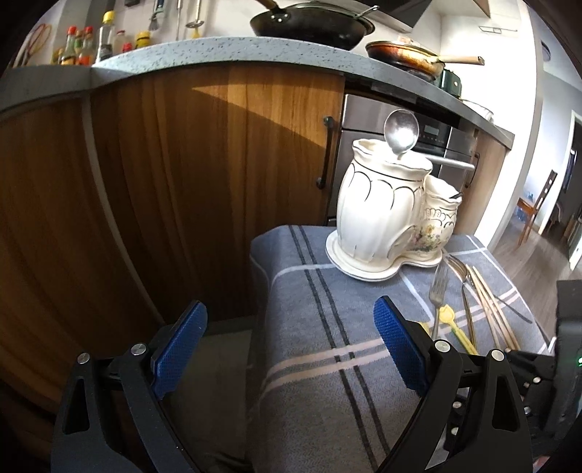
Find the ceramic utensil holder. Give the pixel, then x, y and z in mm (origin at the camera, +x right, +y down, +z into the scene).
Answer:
[386,211], at (86, -26, 190)

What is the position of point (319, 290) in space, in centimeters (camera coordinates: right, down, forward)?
(3.2, 5.6, 24.6)

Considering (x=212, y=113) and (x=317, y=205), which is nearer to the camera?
(x=212, y=113)

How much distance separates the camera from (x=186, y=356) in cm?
8.1

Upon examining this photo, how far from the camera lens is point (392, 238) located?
8.07 inches

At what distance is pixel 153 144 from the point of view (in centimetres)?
29.9

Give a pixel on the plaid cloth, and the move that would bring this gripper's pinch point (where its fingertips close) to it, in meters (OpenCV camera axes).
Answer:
[309,364], offset (0.017, 0.074, 0.046)

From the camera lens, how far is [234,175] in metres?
0.389

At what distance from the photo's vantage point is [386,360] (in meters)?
0.179

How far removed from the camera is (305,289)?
247mm

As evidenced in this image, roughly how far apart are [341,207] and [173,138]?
0.293 m

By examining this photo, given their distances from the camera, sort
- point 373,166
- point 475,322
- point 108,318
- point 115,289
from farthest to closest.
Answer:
point 115,289
point 108,318
point 475,322
point 373,166

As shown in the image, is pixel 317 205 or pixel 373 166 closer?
pixel 373 166

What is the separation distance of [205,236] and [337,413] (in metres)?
0.402

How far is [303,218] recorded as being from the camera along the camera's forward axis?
0.503 meters

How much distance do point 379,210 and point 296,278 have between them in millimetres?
124

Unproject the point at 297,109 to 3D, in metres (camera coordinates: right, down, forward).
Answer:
(0.011, -0.232, 0.348)

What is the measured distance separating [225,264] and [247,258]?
0.176ft

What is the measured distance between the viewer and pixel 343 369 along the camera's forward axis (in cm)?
17.3
